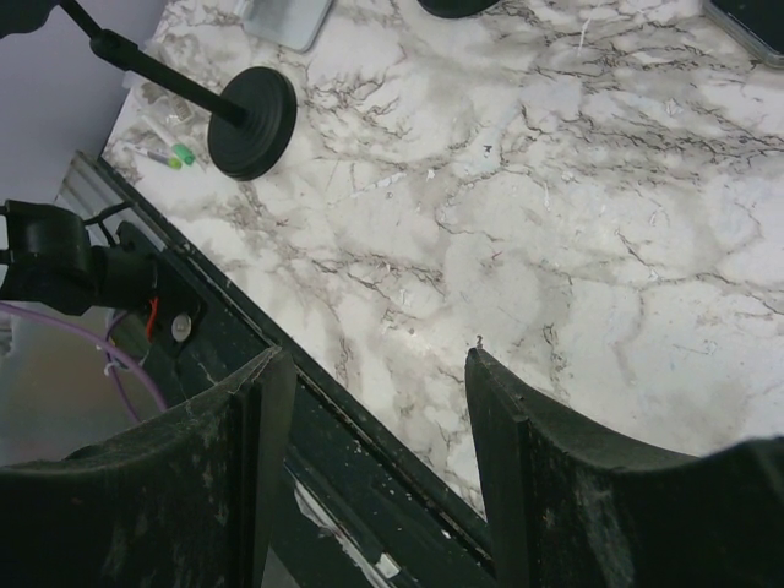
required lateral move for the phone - right
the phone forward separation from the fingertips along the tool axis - 19.5 cm
